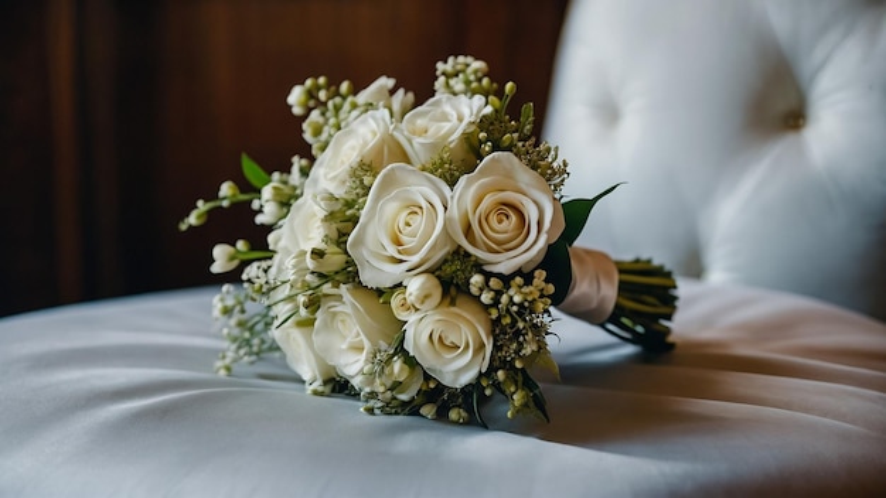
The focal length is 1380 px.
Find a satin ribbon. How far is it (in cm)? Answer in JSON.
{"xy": [590, 286], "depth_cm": 84.2}
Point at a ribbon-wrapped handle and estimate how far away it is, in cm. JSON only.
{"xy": [623, 297], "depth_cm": 91.5}
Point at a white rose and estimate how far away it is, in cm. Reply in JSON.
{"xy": [401, 227], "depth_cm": 72.7}
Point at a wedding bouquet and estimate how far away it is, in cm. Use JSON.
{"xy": [422, 252], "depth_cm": 71.3}
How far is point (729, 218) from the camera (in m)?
1.111
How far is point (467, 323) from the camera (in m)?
0.721
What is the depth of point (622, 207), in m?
1.175
